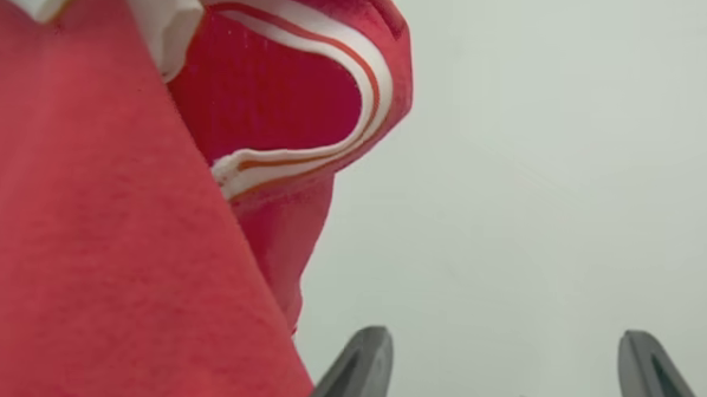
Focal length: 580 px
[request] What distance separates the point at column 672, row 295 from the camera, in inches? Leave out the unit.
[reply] 22.2
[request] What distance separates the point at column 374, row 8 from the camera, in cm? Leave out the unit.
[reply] 19.4
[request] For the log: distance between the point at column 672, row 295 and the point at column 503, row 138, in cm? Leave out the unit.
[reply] 25.4
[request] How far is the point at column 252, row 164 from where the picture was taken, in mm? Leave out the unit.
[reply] 187
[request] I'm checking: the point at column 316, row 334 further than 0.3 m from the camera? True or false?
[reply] True.
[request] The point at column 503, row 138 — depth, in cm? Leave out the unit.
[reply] 62.6
